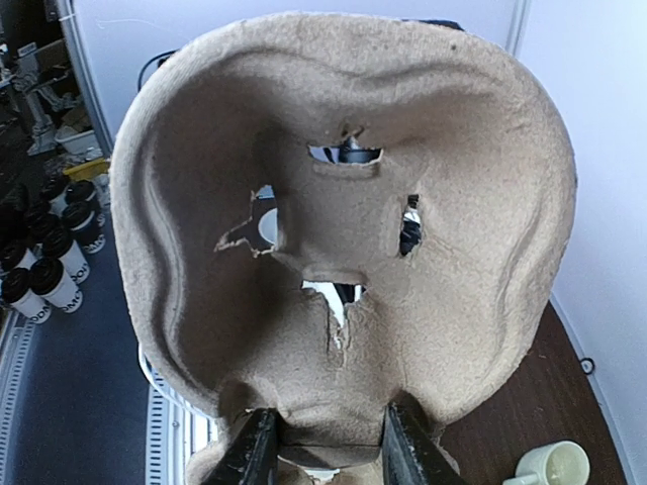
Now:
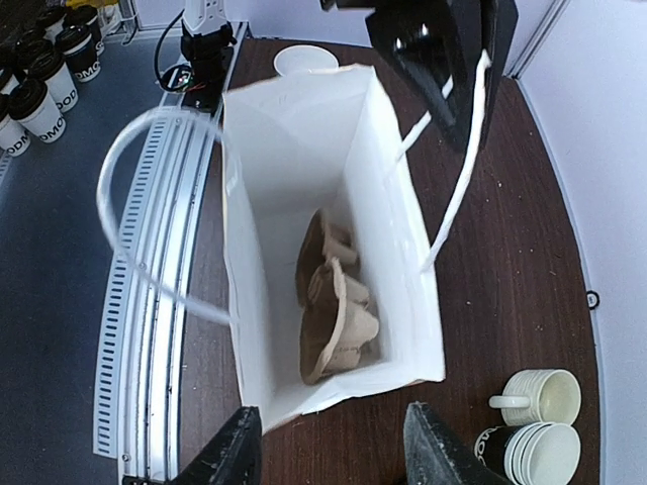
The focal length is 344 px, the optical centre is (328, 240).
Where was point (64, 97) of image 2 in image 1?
[77, 270]
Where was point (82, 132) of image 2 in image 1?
[99, 304]
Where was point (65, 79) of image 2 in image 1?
[76, 254]
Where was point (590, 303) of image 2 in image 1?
[586, 369]
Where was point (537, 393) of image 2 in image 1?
[543, 468]
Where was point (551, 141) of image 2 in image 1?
hidden
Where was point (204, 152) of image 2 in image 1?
hidden
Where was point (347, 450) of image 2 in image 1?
out of view
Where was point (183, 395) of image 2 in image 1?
out of view
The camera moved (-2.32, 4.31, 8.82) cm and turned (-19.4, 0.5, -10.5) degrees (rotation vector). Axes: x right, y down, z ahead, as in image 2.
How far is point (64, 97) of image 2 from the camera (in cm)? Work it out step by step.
Same point in image 1: (77, 270)
Lens distortion: too large to triangulate
Estimated depth ≈ 50.5 cm
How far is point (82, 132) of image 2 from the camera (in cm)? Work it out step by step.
Same point in image 1: (99, 304)
Lens distortion: too large to triangulate
Estimated depth ≈ 52.0 cm
